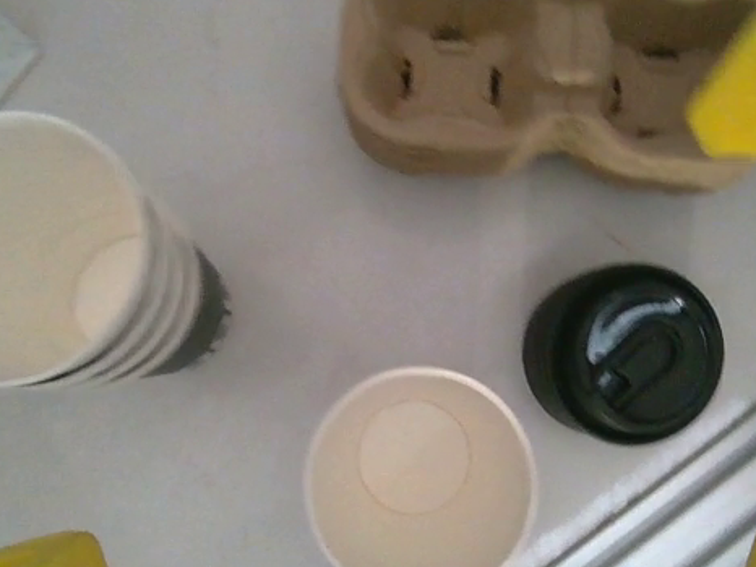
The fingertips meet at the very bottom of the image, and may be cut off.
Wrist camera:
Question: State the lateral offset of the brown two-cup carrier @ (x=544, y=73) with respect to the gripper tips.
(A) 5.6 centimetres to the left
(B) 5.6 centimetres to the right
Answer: B

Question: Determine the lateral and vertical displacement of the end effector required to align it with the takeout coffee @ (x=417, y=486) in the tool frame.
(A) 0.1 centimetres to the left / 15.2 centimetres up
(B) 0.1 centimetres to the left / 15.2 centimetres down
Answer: B

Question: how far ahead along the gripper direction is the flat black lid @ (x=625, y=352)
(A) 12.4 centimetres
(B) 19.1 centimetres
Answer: B

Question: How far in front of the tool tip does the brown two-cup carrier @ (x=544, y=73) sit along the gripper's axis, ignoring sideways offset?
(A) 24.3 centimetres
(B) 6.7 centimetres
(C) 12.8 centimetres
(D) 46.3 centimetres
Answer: A

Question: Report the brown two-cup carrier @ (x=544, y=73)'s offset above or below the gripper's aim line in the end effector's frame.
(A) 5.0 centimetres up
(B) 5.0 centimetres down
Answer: A

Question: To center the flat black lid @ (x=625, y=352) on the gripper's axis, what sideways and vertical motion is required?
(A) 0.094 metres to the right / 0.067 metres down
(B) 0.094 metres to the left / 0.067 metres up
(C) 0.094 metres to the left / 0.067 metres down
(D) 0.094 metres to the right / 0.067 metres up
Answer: A

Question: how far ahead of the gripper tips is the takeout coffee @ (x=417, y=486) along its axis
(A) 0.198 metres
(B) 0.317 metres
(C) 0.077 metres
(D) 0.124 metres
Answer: A

